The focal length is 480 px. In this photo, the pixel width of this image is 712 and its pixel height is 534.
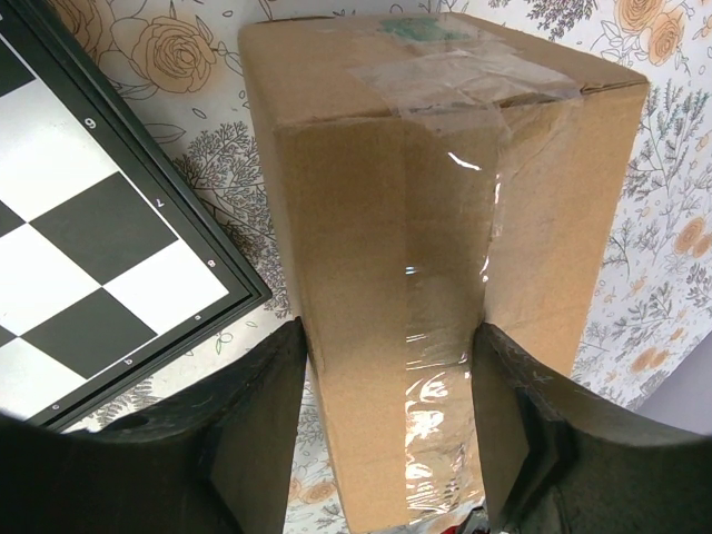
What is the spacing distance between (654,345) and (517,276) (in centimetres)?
50.9

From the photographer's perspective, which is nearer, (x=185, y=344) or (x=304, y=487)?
(x=185, y=344)

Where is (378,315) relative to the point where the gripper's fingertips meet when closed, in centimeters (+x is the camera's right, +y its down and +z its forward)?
(-0.6, -0.7, -2.2)

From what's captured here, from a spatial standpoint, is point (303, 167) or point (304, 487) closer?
point (303, 167)

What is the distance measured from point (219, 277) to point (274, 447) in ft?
0.420

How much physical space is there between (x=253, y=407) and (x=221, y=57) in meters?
0.153

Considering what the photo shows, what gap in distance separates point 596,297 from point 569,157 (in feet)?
1.126

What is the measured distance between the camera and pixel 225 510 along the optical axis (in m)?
0.075

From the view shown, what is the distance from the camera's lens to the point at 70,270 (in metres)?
0.192

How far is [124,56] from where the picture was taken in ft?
0.589

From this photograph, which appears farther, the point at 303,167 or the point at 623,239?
the point at 623,239

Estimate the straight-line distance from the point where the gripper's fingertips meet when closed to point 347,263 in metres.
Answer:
0.042

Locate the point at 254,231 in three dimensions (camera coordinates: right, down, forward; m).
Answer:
(-0.049, -0.017, 0.239)

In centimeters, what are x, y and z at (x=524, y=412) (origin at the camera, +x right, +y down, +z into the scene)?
(3.2, 2.7, 8.7)

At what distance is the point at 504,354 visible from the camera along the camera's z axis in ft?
0.357

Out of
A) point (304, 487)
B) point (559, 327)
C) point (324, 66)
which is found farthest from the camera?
point (304, 487)

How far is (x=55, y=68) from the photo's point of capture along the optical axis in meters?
0.156

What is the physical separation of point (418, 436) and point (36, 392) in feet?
0.542

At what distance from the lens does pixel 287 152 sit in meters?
0.096

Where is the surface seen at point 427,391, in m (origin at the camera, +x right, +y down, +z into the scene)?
(0.023, 0.039, 0.150)

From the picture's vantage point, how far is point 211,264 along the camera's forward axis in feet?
0.705

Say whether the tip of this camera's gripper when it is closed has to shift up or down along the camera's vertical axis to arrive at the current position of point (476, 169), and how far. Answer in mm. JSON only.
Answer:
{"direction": "up", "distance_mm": 43}

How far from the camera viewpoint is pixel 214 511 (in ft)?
0.236

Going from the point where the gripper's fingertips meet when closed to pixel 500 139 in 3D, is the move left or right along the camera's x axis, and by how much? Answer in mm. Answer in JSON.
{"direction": "right", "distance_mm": 20}

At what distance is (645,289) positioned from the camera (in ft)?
1.462

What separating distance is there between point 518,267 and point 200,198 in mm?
147

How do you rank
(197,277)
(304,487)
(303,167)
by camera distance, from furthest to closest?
(304,487) > (197,277) > (303,167)
